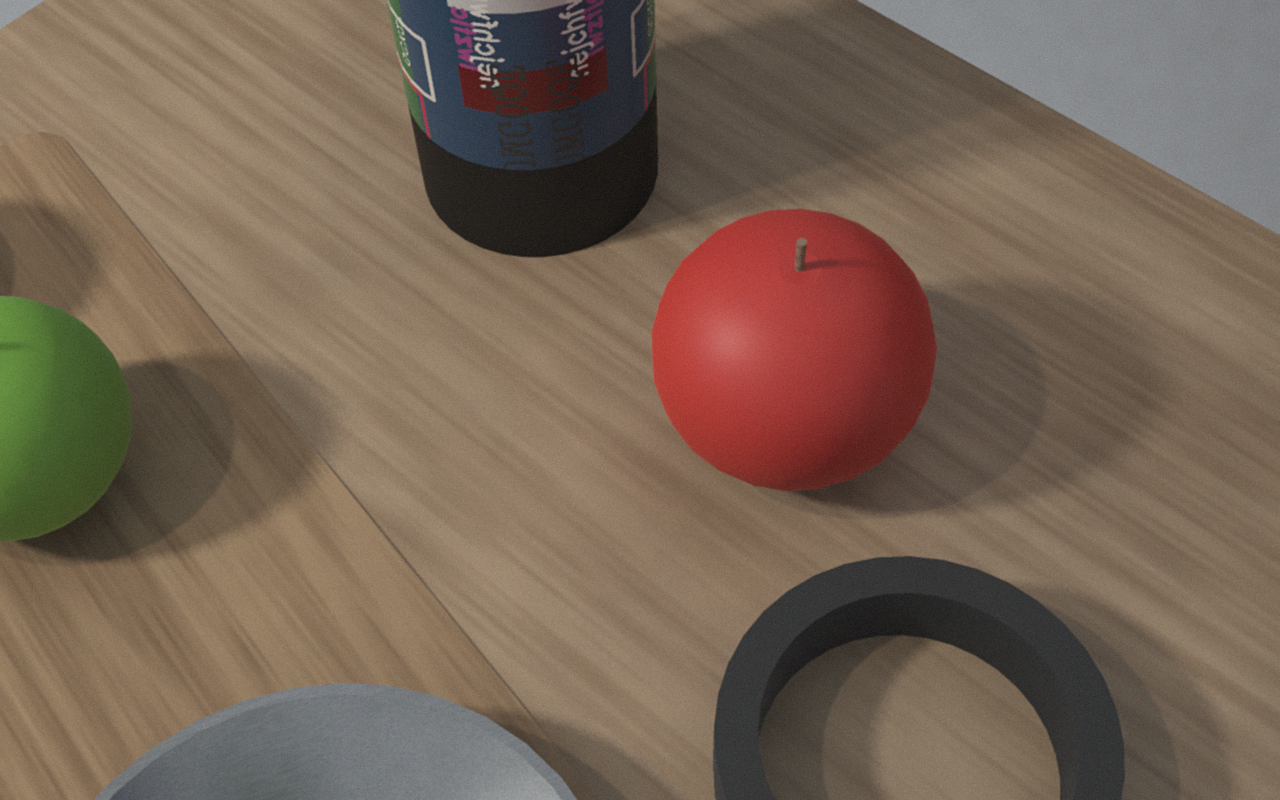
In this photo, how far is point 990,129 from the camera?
1.742 ft

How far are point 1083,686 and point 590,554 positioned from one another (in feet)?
0.440

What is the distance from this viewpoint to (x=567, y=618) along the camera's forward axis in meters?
0.436

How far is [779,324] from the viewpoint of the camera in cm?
40.4

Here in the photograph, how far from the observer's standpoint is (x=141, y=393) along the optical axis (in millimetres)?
480

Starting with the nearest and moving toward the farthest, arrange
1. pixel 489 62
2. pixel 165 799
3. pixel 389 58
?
pixel 165 799 → pixel 489 62 → pixel 389 58

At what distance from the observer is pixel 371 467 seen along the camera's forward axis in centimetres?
46.4

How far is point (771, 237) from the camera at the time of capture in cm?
41.9

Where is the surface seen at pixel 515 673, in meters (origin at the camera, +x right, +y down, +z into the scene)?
(-0.033, 0.072, 0.427)

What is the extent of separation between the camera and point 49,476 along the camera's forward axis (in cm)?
41.8

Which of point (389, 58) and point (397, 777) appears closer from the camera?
point (397, 777)

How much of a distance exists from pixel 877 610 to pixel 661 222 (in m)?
0.155

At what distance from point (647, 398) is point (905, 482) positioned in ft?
0.256

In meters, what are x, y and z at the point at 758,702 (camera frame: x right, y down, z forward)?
(0.029, 0.073, 0.395)

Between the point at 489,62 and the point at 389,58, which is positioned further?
the point at 389,58

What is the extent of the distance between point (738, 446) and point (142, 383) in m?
0.185

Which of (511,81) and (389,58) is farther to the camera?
(389,58)

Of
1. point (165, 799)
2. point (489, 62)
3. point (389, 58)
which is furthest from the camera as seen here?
point (389, 58)

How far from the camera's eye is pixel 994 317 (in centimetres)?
48.8

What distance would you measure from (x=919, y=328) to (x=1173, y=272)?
12.1cm

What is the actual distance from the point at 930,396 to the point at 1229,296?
0.099 m

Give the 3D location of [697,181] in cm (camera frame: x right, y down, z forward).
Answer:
(1.8, -7.0, 52.2)

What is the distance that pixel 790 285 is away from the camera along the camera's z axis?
1.339 ft
